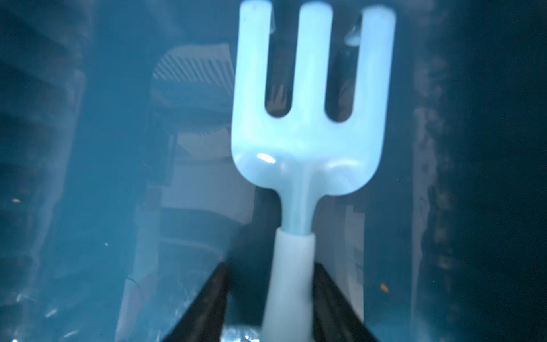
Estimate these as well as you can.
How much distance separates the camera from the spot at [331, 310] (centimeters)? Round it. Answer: 6 centimeters
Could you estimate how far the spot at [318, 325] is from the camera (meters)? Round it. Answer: 0.07 meters
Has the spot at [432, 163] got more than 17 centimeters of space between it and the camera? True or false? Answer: False
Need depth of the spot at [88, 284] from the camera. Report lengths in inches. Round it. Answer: 4 inches
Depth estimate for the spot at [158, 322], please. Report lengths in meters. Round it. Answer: 0.10 meters
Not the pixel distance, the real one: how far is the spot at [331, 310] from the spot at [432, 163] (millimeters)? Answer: 85 millimeters
